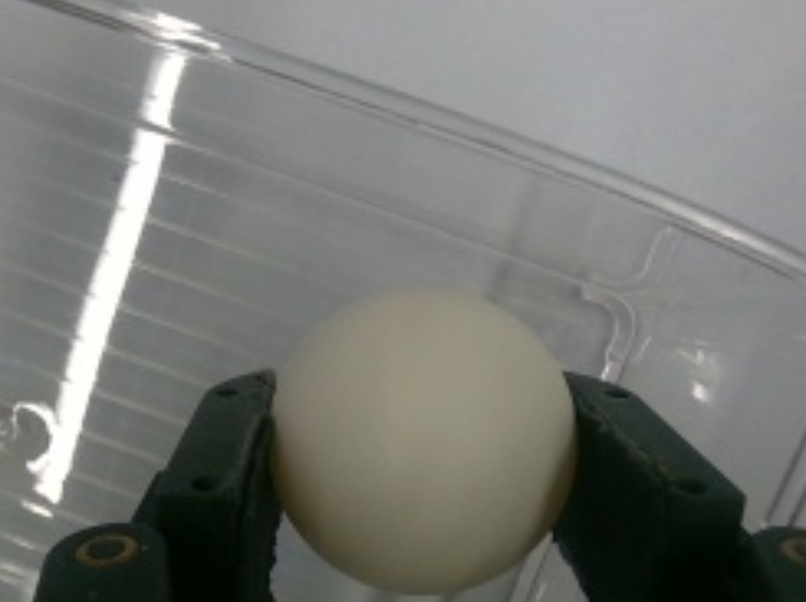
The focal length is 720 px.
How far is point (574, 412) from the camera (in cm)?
8.4
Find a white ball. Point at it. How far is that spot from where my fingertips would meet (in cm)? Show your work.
Where the fingertips would meet: at (413, 432), depth: about 11.4 cm
White ball: at (422, 396), depth: about 7.5 cm
Ahead = object depth - fingertip depth = 7.5 - 11.4 = -3.9 cm
Right of the fingertips: about -0.2 cm
Down from the fingertips: about -0.6 cm
Distance = sqrt(ahead^2 + right^2 + down^2) = sqrt((-3.9)^2 + (-0.2)^2 + (-0.6)^2) = 4.0 cm
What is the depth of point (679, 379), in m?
0.165
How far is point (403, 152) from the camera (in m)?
0.161
